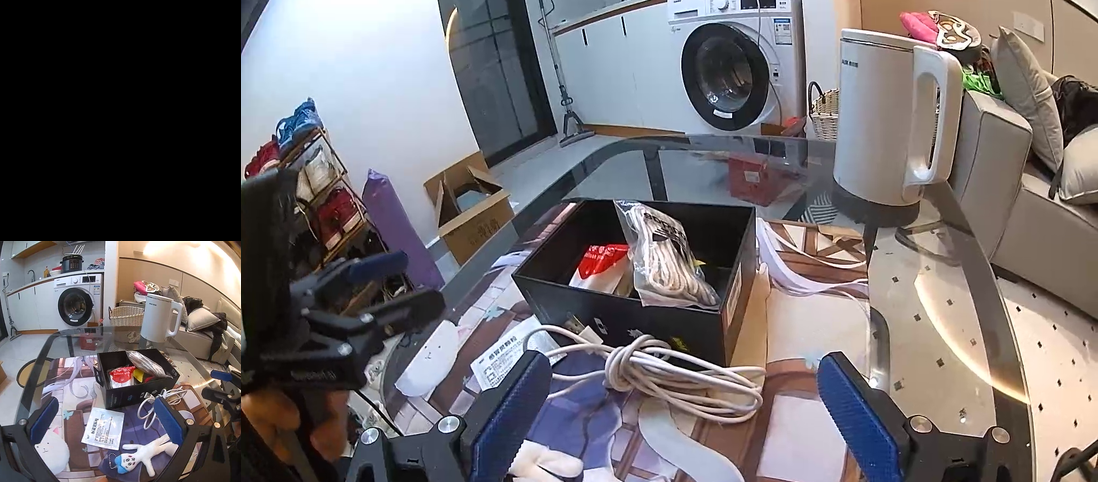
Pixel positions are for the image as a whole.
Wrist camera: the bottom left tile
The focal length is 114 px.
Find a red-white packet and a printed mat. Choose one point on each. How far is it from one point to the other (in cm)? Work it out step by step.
Red-white packet: pixel (121, 375), depth ≈ 25.4 cm
Printed mat: pixel (74, 382), depth ≈ 30.2 cm
Gap in the image plane ≈ 12.5 cm
Depth gap = 30.2 − 25.4 = 4.8 cm
Total distance = √(gap in the image plane² + depth gap²) = √(12.5² + 4.8²) = 13.4 cm
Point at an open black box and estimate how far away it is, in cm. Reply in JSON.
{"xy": [137, 395], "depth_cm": 22.6}
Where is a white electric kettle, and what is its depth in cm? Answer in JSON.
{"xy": [160, 319], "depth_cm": 44.4}
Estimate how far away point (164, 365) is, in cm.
28.0
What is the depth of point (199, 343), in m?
1.01
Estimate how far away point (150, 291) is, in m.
1.17
